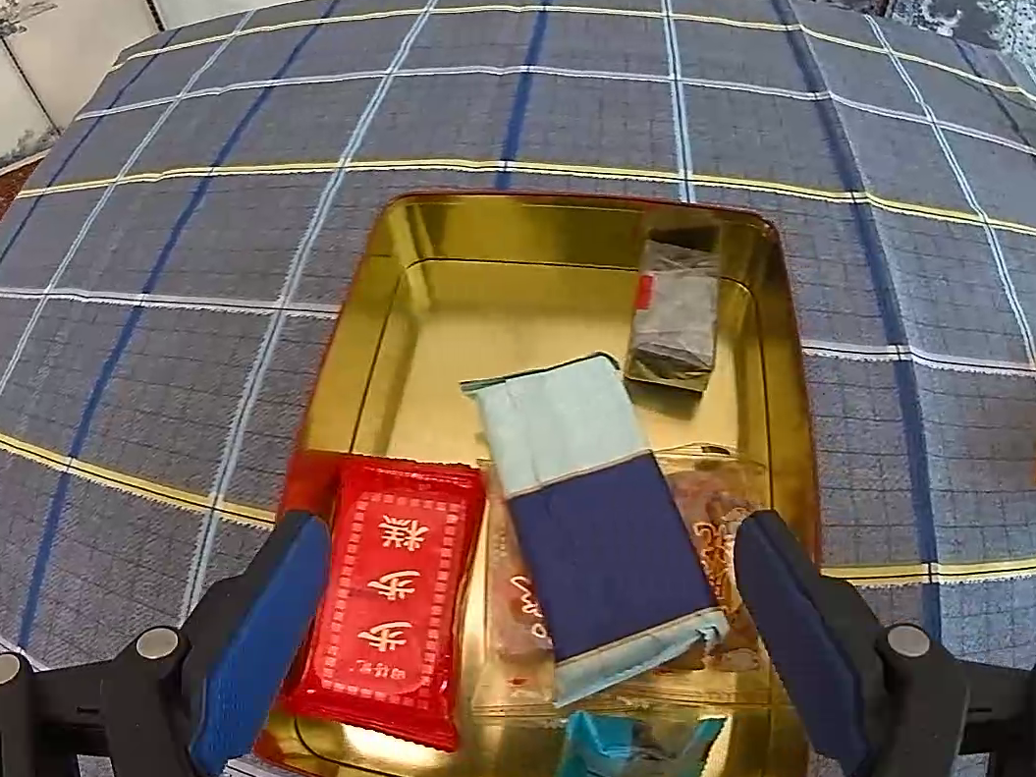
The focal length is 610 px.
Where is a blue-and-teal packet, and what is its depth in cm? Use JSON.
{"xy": [596, 525], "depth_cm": 18.8}
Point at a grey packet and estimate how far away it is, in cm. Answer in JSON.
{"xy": [675, 308], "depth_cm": 24.3}
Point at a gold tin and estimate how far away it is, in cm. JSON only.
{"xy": [380, 318], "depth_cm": 26.7}
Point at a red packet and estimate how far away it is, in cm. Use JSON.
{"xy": [390, 603], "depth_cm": 20.0}
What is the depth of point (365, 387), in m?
0.26
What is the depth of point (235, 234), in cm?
32.3
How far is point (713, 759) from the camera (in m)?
0.17
